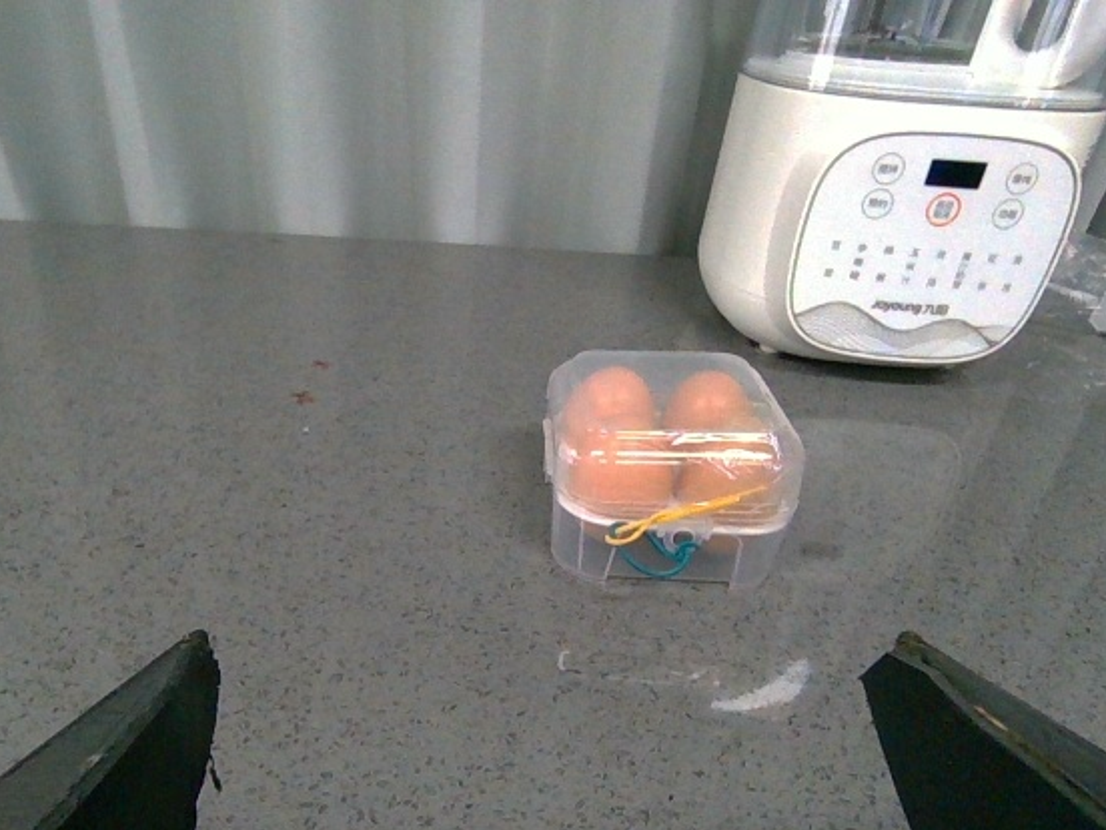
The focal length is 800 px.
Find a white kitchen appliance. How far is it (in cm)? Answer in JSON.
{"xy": [906, 145], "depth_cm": 43.6}
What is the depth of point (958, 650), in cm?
30.6
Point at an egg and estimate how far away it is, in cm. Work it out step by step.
Pixel: (710, 399)
Opposite edges: (670, 400), (750, 400)
Span in the image = 750 − 670 = 80 px
Real span ≈ 3.4 cm
Depth = focal length × real span / span in the image = 800 × 3.4 / 80 = 34.0 cm
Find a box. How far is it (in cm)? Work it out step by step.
Pixel: (670, 446)
Opposite edges: (544, 465), (801, 471)
Span in the image = √((801 − 544)² + (471 − 465)²) = 257 px
Real span ≈ 10.0 cm
Depth = focal length × real span / span in the image = 800 × 10.0 / 257 = 31.1 cm
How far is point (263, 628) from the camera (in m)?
0.298
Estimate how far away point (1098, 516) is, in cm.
39.6
